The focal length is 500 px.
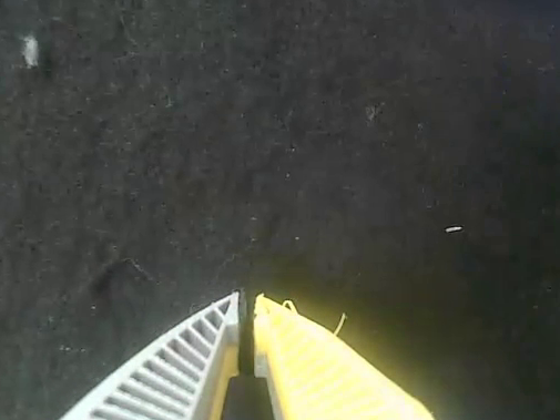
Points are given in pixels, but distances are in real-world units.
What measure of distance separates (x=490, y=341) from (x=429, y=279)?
25 mm

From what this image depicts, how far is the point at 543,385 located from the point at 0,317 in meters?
0.163

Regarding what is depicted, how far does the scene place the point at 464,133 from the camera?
0.158m

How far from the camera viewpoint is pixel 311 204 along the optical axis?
156mm

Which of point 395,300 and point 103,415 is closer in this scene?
point 103,415

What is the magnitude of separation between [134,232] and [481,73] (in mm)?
122

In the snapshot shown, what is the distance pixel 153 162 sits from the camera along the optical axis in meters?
0.160

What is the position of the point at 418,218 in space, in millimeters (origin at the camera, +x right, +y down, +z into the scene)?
(43, 3, 153)

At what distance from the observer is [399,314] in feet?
0.489

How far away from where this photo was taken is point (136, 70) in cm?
16.6

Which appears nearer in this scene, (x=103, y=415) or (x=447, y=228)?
(x=103, y=415)

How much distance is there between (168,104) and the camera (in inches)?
6.44

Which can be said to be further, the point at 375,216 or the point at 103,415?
the point at 375,216

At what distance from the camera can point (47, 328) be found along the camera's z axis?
15.3 cm

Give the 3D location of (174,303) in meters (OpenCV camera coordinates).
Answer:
(-0.032, 0.028, 0.153)

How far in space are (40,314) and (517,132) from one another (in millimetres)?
158

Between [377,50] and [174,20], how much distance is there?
68 millimetres

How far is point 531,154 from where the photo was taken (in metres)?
0.156

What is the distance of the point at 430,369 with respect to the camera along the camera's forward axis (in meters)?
0.146

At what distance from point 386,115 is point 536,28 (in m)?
0.058

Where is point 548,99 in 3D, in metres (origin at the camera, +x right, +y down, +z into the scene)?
(0.086, -0.036, 0.159)
